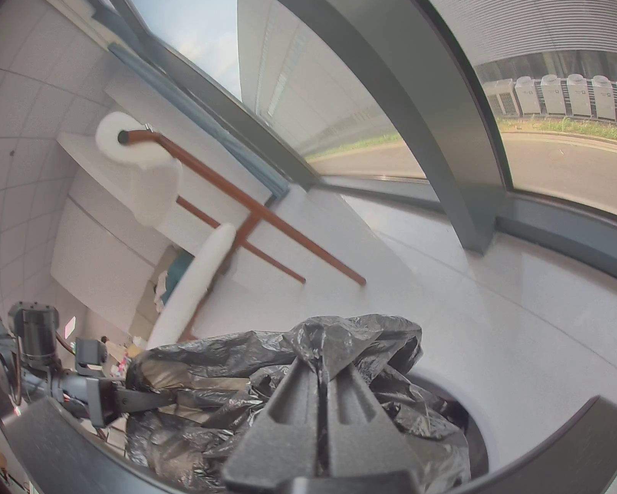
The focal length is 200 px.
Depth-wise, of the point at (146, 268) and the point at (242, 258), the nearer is the point at (242, 258).
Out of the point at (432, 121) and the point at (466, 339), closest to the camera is the point at (432, 121).
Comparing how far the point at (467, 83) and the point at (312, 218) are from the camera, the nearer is the point at (467, 83).
